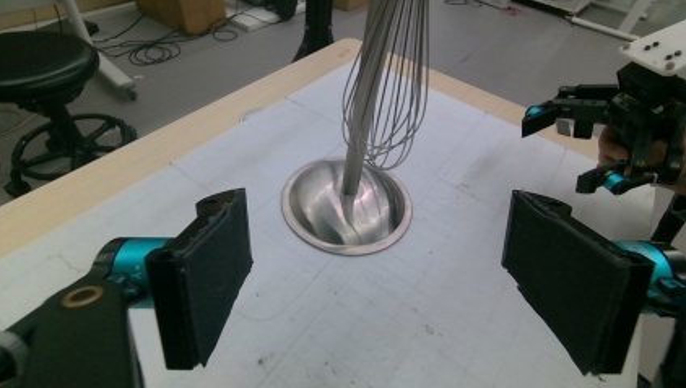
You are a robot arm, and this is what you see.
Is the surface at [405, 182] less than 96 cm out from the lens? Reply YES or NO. YES.
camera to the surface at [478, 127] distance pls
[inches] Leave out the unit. 21
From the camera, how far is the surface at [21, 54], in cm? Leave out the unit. 91
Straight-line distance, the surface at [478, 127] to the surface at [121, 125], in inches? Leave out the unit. 47
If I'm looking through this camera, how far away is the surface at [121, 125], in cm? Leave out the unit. 120
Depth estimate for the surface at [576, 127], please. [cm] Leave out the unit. 37
